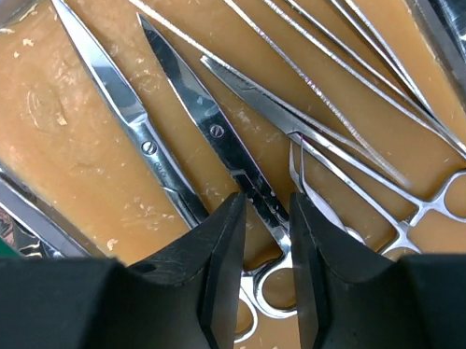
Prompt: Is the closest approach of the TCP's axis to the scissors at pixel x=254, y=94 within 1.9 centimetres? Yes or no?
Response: No.

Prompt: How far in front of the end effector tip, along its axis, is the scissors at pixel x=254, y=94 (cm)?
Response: 2.1

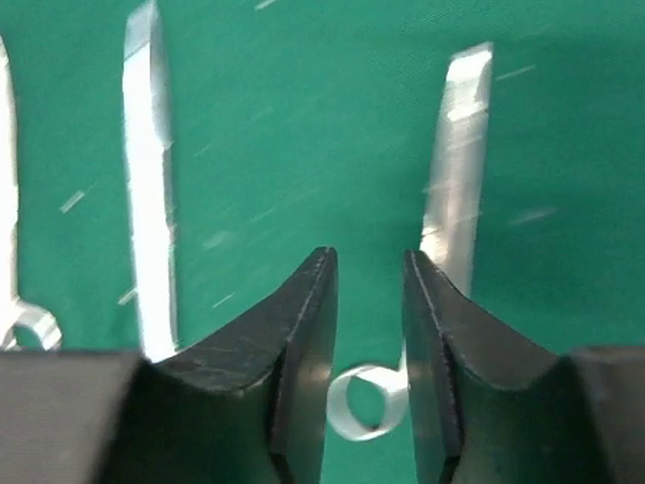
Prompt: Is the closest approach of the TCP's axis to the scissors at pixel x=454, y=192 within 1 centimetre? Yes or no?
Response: No.

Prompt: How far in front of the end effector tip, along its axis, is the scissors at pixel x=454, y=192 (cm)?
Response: 2.8

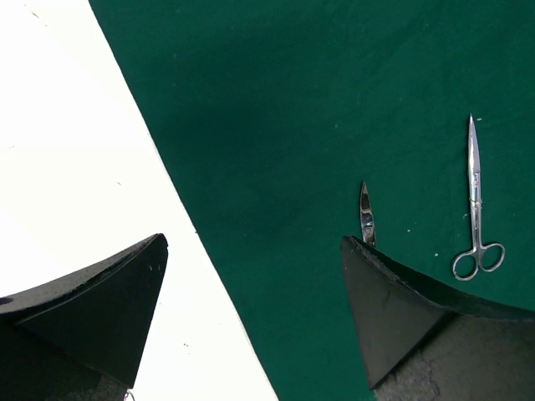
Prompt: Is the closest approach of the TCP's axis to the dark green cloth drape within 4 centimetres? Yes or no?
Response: Yes.

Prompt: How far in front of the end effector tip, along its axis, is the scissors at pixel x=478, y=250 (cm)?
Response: 8.4

